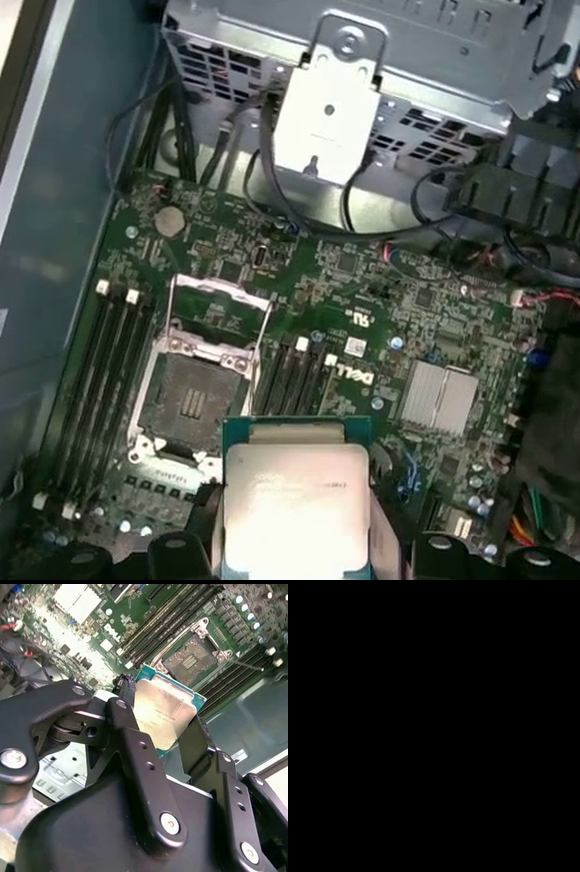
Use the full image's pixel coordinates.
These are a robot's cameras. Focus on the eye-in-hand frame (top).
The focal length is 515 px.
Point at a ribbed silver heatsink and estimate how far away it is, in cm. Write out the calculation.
Position in the image: (439, 396)
Opposite edges: (406, 387), (469, 407)
Size in pixels = √((469 - 406)² + (407 - 387)²) = 66 px
Physical size ≈ 4.5 cm
Depth = focal length × physical size / size in pixels = 515 × 4.5 / 66 = 35.1 cm
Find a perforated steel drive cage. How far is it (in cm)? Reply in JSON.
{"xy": [411, 54], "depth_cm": 26.9}
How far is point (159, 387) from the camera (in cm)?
34.9
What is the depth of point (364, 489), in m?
0.149
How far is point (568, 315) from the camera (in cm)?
32.9
